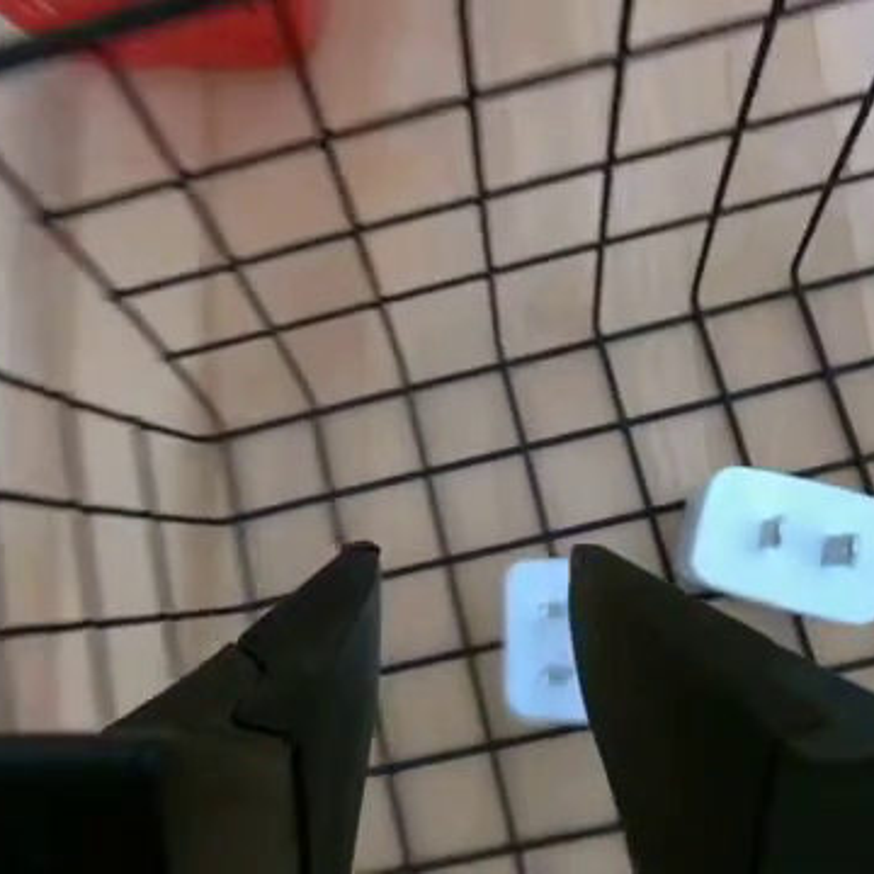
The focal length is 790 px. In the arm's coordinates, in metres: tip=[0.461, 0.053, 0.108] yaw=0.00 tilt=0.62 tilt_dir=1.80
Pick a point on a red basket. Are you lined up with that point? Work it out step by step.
Red basket: at (229, 37)
Spot straight below the gripper: (494, 596)
Error right in the picture ~ -0.077 m
Error up in the picture ~ 0.167 m
Picture right, in the arm's axes = (cos(yaw), sin(yaw)) = (cos(0.00), sin(0.00)) = (1.000, 0.000)
Picture up, in the arm's axes = (-sin(yaw), cos(yaw)) = (0.000, 1.000)
Move = error right * picture right + error up * picture up = -0.077 * (1.000, 0.000) + 0.167 * (0.000, 1.000) = (-0.077, 0.167) m
New position = tip + move = (0.461, 0.053) + (-0.077, 0.167) = (0.384, 0.220) m
Distance to move = sqrt((-0.077)**2 + 0.167**2) = 0.184 m
Lined up (within 0.02 m)? 0.184 >= 0.02, so no
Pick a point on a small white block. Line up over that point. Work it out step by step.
Small white block: at (807, 562)
Spot straight below the gripper: (494, 596)
Error right in the picture ~ 0.066 m
Error up in the picture ~ 0.006 m
Picture right, in the arm's axes = (cos(yaw), sin(yaw)) = (cos(0.00), sin(0.00)) = (1.000, 0.000)
Picture up, in the arm's axes = (-sin(yaw), cos(yaw)) = (0.000, 1.000)
Move = error right * picture right + error up * picture up = 0.066 * (1.000, 0.000) + 0.006 * (0.000, 1.000) = (0.066, 0.006) m
New position = tip + move = (0.461, 0.053) + (0.066, 0.006) = (0.527, 0.059) m
Distance to move = sqrt(0.066**2 + 0.006**2) = 0.066 m
Lined up before moving (within 0.02 m)? 0.066 >= 0.02, so no
